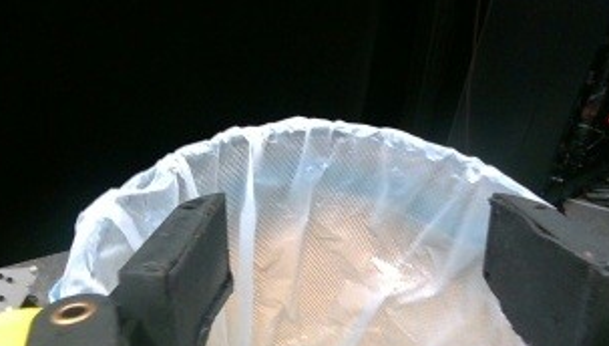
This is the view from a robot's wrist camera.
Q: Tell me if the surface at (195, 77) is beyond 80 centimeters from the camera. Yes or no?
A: Yes
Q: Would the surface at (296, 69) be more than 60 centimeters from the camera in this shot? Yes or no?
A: Yes
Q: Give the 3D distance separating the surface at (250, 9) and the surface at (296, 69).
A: The real-world distance between the surface at (250, 9) and the surface at (296, 69) is approximately 23.5 centimeters.
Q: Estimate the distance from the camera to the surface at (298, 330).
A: Relative to the camera, the surface at (298, 330) sits at a depth of 38.1 centimeters.
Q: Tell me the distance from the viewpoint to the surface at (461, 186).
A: In camera coordinates, the surface at (461, 186) has a depth of 27.3 centimeters.
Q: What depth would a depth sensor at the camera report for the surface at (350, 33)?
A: From the viewpoint of this photo, the surface at (350, 33) is 135.8 centimeters away.
